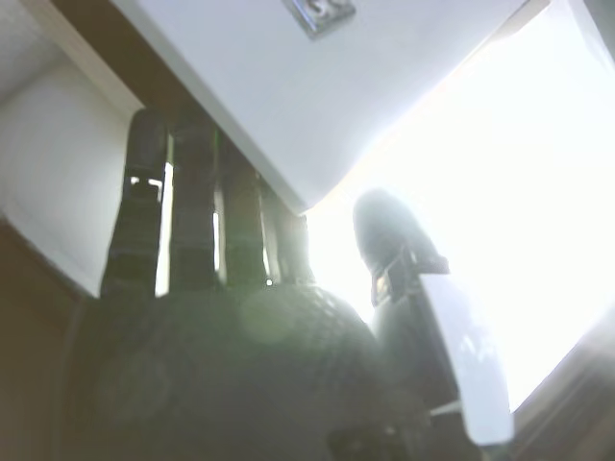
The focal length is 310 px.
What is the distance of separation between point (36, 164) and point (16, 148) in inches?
1.01

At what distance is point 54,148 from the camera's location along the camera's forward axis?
316 mm

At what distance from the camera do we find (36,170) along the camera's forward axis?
31.2 centimetres

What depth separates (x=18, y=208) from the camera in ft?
1.026

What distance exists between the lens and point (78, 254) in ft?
1.092

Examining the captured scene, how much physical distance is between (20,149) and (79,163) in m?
0.058

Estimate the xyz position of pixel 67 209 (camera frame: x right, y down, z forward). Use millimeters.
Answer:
(-266, -42, 325)

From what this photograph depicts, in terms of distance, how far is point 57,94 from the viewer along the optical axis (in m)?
0.311

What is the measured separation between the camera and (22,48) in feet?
0.867

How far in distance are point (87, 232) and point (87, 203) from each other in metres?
0.033

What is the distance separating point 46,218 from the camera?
1.048 ft

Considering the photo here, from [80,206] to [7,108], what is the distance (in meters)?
0.123

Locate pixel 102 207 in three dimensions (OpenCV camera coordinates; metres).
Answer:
(-0.235, -0.045, 0.339)

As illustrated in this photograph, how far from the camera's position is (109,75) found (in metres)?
0.173

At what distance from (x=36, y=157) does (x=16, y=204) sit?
0.054 meters

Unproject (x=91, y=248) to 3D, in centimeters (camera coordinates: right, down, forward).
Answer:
(-24.6, 0.1, 33.8)

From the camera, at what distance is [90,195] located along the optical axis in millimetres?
333
